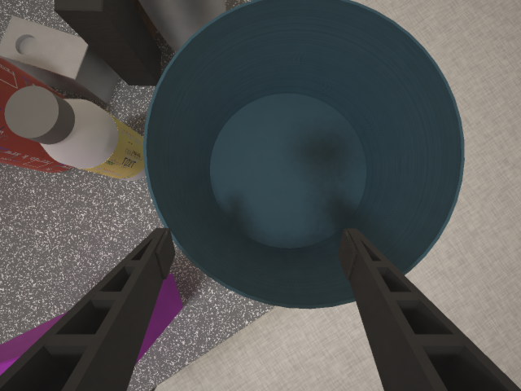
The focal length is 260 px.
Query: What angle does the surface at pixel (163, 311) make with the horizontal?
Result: 90°
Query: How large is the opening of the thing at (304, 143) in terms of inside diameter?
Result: 19.9 centimetres
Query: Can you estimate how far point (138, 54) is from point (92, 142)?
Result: 9.6 centimetres
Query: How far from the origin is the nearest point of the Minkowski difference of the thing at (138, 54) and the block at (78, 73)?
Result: 0.9 centimetres
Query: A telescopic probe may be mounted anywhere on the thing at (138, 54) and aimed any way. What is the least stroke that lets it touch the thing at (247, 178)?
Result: 5.3 centimetres
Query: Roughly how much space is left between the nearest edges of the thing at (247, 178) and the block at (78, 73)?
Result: 9.7 centimetres
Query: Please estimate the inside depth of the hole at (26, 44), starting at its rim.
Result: 0.4 centimetres
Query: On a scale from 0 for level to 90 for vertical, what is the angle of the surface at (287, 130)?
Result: 0°
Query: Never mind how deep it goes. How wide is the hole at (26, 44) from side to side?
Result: 1.8 centimetres
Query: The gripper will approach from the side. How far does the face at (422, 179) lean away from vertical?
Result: 14°
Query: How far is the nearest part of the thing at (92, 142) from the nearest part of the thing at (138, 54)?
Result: 5.0 centimetres
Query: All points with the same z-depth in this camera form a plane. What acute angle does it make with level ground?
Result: 5°
